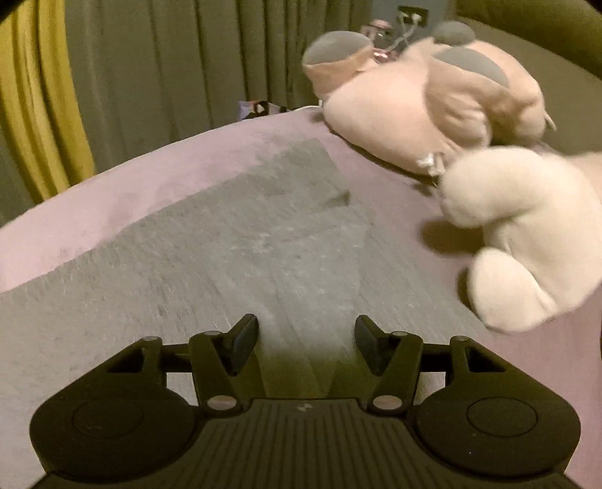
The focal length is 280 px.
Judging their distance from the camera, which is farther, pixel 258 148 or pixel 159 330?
pixel 258 148

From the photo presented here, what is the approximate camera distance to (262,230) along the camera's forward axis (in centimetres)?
23.7

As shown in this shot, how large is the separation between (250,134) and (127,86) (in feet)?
2.863

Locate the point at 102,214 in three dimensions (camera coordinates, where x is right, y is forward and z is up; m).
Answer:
(-0.232, 0.253, 0.045)

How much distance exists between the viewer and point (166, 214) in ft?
0.820

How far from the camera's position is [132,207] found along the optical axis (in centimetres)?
26.1

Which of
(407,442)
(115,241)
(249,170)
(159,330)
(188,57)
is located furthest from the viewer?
(188,57)

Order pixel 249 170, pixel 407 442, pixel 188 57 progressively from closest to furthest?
1. pixel 407 442
2. pixel 249 170
3. pixel 188 57

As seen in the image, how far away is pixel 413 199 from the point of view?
1.014 ft

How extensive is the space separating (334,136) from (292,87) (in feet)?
3.400

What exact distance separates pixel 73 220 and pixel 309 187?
11.20 inches

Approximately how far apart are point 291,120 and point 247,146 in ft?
0.419

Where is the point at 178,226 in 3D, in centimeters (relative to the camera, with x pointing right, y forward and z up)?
(-11.9, 23.8, 2.5)

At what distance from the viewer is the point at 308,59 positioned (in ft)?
1.255

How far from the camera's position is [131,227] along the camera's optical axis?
0.779 feet

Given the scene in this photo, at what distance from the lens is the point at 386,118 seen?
0.334 m

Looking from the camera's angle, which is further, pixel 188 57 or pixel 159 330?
pixel 188 57

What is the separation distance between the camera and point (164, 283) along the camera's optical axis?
19.4cm

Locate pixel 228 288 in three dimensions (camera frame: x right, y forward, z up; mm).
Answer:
(-57, 196, -25)

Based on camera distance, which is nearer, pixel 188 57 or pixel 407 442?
pixel 407 442

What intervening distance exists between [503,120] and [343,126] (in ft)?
0.772

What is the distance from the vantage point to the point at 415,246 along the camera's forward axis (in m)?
0.252

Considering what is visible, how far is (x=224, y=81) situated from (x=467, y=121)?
1.102 meters
